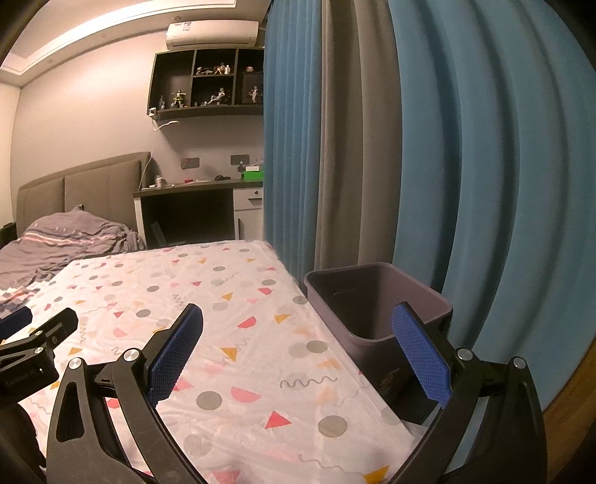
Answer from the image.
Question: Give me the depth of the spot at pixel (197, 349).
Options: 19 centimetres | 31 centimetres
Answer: 31 centimetres

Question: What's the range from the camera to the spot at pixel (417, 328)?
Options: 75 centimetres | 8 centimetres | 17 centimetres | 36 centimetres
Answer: 8 centimetres

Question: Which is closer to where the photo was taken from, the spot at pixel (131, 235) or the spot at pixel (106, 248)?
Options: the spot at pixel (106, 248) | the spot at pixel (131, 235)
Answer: the spot at pixel (106, 248)

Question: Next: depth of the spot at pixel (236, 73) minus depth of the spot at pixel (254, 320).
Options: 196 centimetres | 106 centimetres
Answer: 106 centimetres

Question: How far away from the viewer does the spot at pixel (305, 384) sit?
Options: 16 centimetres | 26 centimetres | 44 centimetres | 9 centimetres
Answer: 26 centimetres

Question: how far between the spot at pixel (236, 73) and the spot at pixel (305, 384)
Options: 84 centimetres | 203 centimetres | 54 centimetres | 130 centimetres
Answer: 203 centimetres

